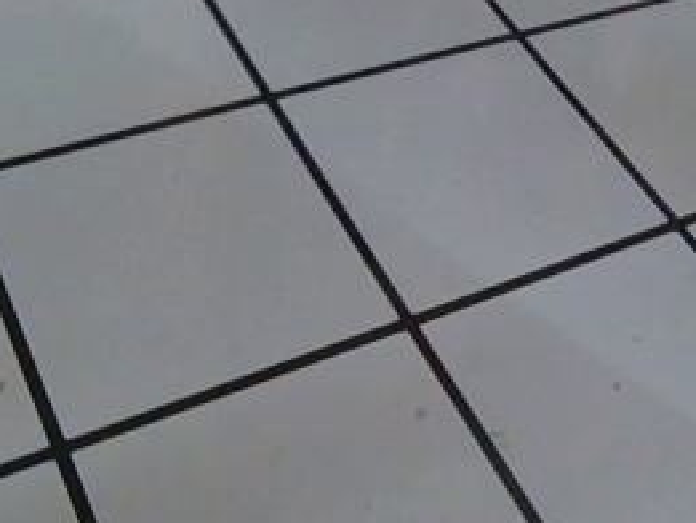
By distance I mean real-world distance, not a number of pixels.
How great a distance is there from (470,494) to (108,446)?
0.304 ft

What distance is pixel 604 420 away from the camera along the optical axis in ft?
0.94

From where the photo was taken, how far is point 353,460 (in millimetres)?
274

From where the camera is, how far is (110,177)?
32.9 cm

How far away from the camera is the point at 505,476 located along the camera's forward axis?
274 millimetres

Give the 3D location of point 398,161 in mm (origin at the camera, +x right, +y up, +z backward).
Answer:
(17, 32, -344)

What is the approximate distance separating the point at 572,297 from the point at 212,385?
10.9cm

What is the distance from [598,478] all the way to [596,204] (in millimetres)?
100

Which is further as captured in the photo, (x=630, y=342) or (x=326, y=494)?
(x=630, y=342)

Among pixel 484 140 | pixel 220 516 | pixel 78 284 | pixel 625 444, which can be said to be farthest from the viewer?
pixel 484 140

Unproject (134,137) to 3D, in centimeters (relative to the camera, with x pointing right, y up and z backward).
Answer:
(-6.6, 3.9, -34.1)

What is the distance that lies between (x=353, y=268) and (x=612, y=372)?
0.08 metres

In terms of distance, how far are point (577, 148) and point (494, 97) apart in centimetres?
3.5

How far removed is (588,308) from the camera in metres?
0.31

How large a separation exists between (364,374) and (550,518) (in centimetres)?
6.4

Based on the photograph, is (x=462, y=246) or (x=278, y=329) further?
(x=462, y=246)

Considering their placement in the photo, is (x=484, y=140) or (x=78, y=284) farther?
(x=484, y=140)

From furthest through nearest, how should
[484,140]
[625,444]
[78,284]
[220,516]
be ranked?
[484,140], [78,284], [625,444], [220,516]

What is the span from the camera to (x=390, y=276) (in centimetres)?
31.4

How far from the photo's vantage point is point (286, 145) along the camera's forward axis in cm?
34.4

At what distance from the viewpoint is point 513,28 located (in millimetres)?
394

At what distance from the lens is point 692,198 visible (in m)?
0.34

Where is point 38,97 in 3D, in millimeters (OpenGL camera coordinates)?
(-98, 52, -348)
